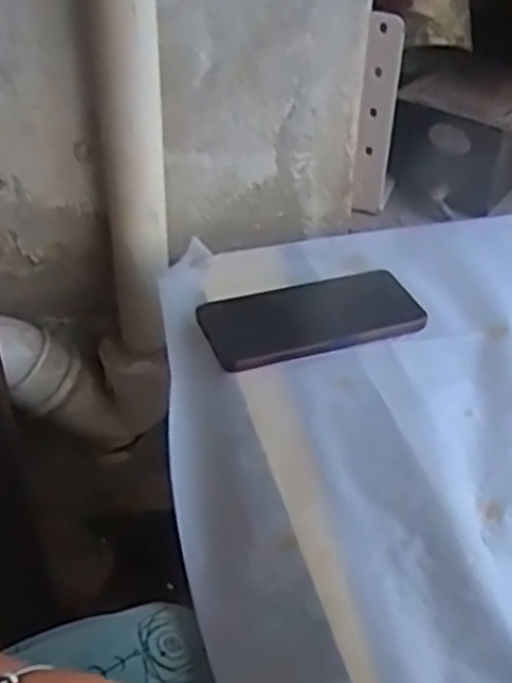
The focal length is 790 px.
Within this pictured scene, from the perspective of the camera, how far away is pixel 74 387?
79.0 cm

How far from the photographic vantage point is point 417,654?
38.6cm

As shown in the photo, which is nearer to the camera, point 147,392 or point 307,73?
point 307,73

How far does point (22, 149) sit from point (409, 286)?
357mm

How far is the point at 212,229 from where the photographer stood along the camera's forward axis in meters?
0.795

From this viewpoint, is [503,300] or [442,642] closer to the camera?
[442,642]

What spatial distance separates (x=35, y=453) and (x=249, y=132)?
380 mm

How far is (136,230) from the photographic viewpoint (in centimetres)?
74.8

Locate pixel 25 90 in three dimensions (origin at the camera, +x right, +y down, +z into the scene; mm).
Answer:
(-186, -205, 696)

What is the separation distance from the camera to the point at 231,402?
0.547 metres

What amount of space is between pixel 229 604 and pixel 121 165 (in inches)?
16.24

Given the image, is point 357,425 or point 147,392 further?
point 147,392

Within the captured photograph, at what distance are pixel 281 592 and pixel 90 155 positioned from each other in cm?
44.9

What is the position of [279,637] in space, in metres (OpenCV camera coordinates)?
(0.013, 0.158, 0.414)

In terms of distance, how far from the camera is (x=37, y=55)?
673mm

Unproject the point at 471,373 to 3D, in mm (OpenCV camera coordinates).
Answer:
(157, 24, 563)

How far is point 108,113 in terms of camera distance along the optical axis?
68.7cm

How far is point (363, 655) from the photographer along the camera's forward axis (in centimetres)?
39.1

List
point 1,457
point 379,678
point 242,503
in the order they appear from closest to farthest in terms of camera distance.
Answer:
1. point 379,678
2. point 242,503
3. point 1,457

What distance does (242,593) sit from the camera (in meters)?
0.445

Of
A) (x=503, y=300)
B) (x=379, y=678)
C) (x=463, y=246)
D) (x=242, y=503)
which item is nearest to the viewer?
(x=379, y=678)

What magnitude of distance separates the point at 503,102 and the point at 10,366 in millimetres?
548

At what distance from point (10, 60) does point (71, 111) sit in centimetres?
5.8
